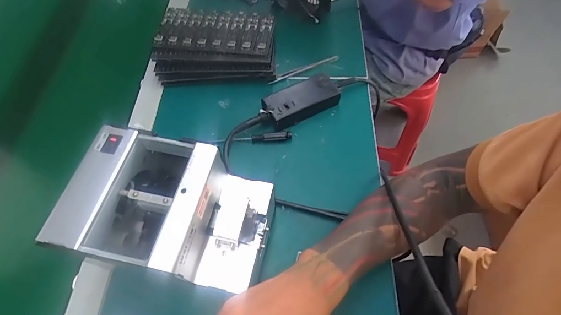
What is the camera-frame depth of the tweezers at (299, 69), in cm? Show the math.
Edge pixels: (268, 83), (338, 57)
Physical span across the line of sight ≈ 12.9 cm
Span in pixels = √((338 - 268)² + (83 - 57)²) = 75 px
Focal length ≈ 310 px
Distance from the camera = focal length × physical span / span in pixels = 310 × 12.9 / 75 = 53.3 cm
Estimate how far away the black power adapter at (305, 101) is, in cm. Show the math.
Edge pixels: (270, 116), (336, 85)
Physical span across the line of sight ≈ 11.6 cm
Span in pixels = √((336 - 270)² + (116 - 85)²) = 73 px
Distance from the camera = focal length × physical span / span in pixels = 310 × 11.6 / 73 = 49.3 cm
